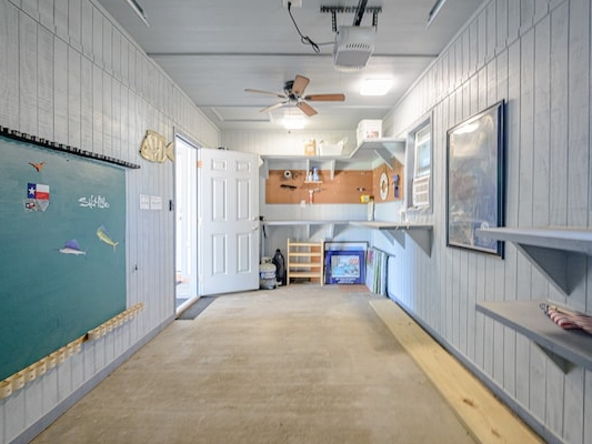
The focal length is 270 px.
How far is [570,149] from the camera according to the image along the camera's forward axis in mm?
1307

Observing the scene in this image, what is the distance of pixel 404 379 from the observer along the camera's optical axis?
203cm

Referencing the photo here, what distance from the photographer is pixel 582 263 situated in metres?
1.24

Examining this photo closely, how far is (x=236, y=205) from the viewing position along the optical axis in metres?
4.43

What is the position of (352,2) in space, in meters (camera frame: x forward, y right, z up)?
(2.01, 0.42, 1.59)

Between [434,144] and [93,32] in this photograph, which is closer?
[93,32]

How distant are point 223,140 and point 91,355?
4048 millimetres

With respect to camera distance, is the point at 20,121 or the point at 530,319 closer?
the point at 530,319

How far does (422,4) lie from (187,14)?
1.78 meters

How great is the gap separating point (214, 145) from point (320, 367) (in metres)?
4.01

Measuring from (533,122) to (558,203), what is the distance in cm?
50

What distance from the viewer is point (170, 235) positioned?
3.21m

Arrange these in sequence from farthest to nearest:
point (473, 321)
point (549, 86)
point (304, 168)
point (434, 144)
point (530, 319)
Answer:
point (304, 168) > point (434, 144) > point (473, 321) > point (549, 86) > point (530, 319)

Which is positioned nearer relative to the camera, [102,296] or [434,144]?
[102,296]

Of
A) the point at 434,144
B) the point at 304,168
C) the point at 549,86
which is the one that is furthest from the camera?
the point at 304,168

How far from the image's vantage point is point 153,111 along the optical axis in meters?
2.90

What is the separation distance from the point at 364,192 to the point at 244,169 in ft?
7.44

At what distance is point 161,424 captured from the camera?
166 cm

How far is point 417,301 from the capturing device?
3.08 meters

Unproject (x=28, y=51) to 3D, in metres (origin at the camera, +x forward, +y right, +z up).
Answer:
(1.61, -1.49, 0.95)

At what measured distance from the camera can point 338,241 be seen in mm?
5213

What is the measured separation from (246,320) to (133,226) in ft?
5.34

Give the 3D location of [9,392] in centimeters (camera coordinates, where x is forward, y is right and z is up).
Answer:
(142, -144, -86)
